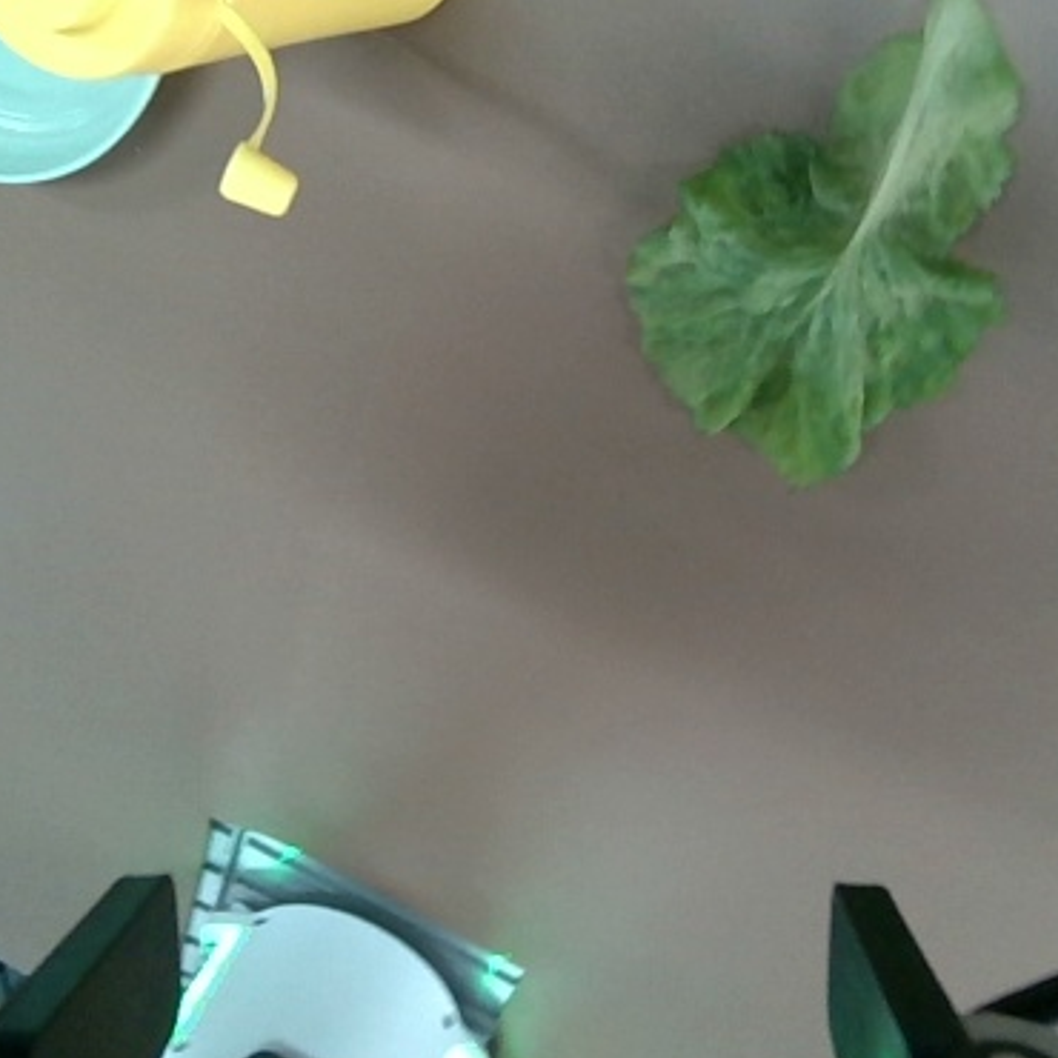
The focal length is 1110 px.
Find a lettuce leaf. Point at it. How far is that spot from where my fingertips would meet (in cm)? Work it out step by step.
Where the fingertips would meet: pixel (514, 908), depth ~ 16.4 cm
Lettuce leaf: pixel (804, 307), depth ~ 38.1 cm
Ahead = object depth - fingertip depth = 38.1 - 16.4 = 21.7 cm
Right of the fingertips ~ 8.6 cm
Down from the fingertips ~ -12.8 cm
Total distance = sqrt(ahead**2 + right**2 + down**2) = sqrt(21.7**2 + 8.6**2 + (-12.8)**2) = 26.6 cm
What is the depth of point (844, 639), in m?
0.456
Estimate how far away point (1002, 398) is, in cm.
39.1
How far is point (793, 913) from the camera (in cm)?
53.8
